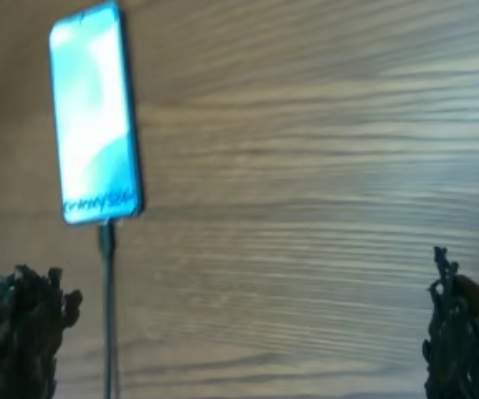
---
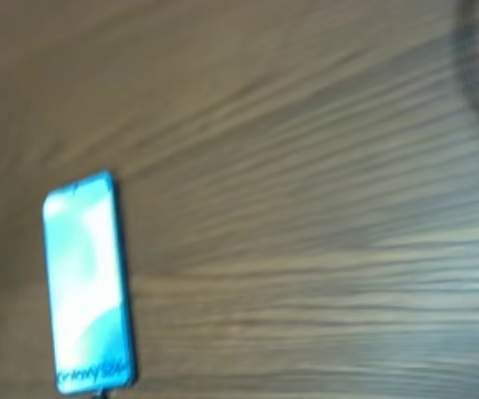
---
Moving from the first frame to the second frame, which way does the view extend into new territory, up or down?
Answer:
up
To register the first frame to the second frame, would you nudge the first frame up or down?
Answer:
down
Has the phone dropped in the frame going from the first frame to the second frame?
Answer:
yes
